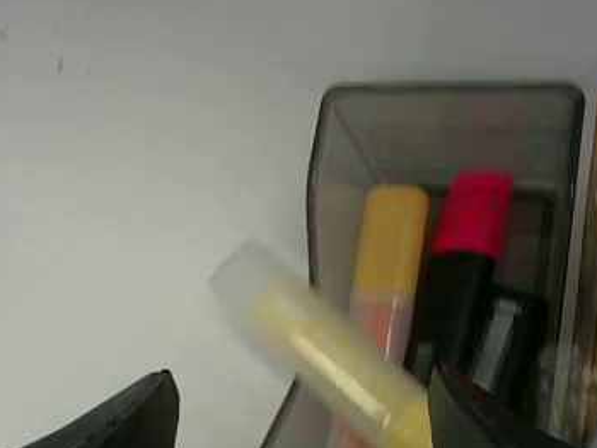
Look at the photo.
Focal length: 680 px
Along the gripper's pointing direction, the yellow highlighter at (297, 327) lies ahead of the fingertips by 1.8 in.
